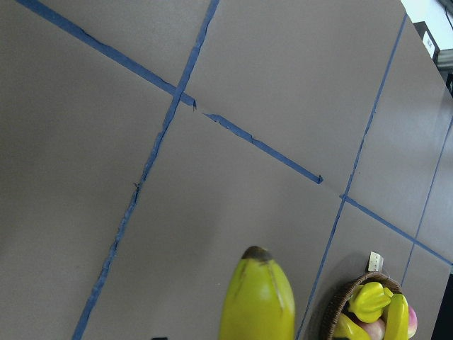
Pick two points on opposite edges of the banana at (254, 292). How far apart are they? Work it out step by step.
Physical size ≈ 3.2 cm
Edges: (226, 292), (292, 292)
Size in pixels = 292 − 226 = 66 px
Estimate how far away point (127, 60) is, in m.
0.324
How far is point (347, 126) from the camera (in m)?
0.586
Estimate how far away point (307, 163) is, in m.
0.530
